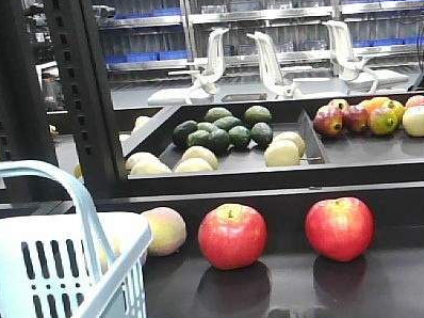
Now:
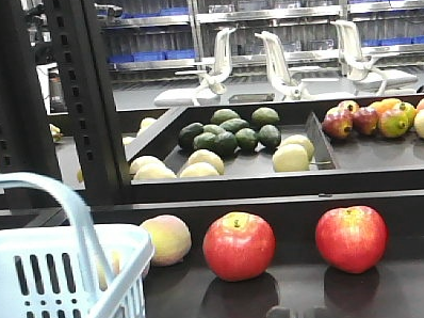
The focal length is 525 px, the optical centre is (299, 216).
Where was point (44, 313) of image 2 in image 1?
[49, 296]
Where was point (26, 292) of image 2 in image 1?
[32, 277]
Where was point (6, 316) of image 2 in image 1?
[14, 299]
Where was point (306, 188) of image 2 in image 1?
[297, 181]
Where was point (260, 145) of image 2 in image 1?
[253, 142]
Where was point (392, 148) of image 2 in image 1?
[381, 145]
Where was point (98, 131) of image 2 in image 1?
[96, 127]
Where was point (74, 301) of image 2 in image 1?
[77, 285]
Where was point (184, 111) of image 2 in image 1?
[178, 109]
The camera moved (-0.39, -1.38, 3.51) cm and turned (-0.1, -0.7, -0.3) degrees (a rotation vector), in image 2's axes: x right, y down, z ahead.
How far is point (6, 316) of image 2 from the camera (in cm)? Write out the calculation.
Same point in image 1: (14, 299)
Lens distortion: too large to triangulate
Depth by eye ≈ 54.9 cm
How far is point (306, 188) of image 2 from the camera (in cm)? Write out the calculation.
Same point in image 1: (297, 181)
Lens distortion: small
Without the rotation = (297, 181) rotated by (0.1, 0.7, 0.3) degrees = (304, 180)
Shift in y = 180 - 188 = -8 px, too small to triangulate
Depth by eye ≈ 91.1 cm
